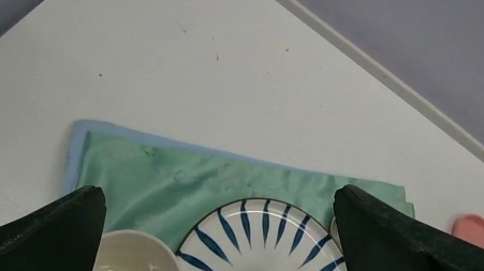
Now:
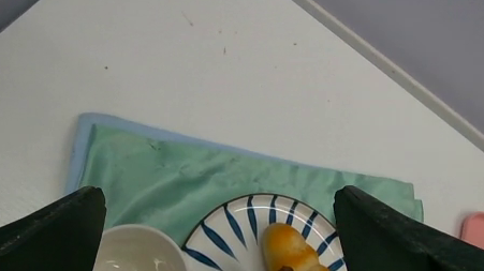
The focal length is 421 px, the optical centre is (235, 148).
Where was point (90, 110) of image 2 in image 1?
[85, 117]
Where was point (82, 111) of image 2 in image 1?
[76, 118]
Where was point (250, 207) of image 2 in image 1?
[243, 211]
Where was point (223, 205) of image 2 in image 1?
[217, 209]
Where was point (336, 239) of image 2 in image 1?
[329, 242]
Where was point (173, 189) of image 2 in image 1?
[167, 194]
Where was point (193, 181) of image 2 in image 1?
[187, 186]
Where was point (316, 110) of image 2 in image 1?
[308, 115]
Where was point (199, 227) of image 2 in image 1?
[192, 232]
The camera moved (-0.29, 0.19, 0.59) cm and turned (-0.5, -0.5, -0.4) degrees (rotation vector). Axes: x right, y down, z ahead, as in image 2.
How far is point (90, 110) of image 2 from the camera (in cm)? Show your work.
Same point in image 1: (85, 117)
Lens distortion: small
Corrected for the turn = (85, 117) rotated by (0.5, 0.5, 0.4) degrees = (89, 112)
Parallax in y = 112 − 110 = 2 px, too small to triangulate
Depth by eye ≈ 40.2 cm
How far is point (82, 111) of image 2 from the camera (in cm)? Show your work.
Same point in image 1: (76, 118)
Lens distortion: small
Corrected for the turn = (76, 118) rotated by (0.5, 0.5, 0.4) degrees = (80, 113)
Parallax in x = 80 − 82 = -2 px, too small to triangulate
Depth by eye ≈ 39.8 cm
